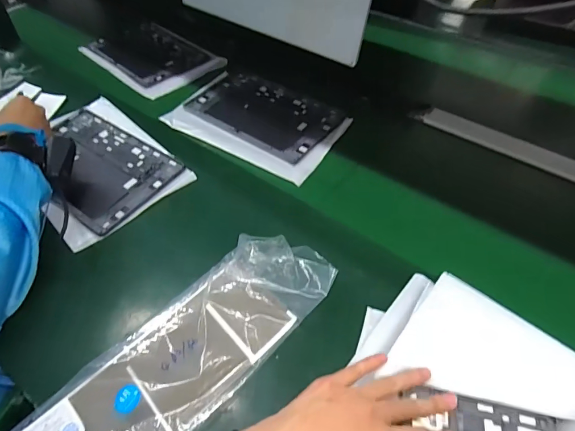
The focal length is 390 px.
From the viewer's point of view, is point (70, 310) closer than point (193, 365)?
No

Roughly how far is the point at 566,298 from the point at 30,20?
1124mm

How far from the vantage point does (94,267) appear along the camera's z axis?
1.627 feet

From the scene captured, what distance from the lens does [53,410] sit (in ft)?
1.19

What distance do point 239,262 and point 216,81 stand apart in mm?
441

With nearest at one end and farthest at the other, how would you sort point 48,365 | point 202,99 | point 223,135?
point 48,365 → point 223,135 → point 202,99

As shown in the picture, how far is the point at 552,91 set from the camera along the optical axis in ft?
3.20

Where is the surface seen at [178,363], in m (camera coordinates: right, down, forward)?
(-0.113, 0.152, 0.391)

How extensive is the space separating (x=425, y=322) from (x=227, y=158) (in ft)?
1.18

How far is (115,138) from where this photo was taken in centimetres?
62.9

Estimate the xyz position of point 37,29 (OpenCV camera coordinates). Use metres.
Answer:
(-0.563, -0.419, 0.834)

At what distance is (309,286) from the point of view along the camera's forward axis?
1.448 feet

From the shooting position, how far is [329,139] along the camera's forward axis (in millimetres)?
658

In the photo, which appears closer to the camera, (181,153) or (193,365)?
(193,365)

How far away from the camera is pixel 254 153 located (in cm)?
62.6

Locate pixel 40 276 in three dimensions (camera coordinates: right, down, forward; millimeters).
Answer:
(-302, 74, 453)

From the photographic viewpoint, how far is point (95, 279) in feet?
1.63

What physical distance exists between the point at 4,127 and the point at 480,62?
1.06m

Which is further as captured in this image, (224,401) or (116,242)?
(116,242)

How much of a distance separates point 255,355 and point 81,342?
0.795ft

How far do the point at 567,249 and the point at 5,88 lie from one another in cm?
99.0

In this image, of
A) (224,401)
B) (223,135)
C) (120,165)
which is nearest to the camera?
(224,401)

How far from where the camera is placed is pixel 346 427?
300mm
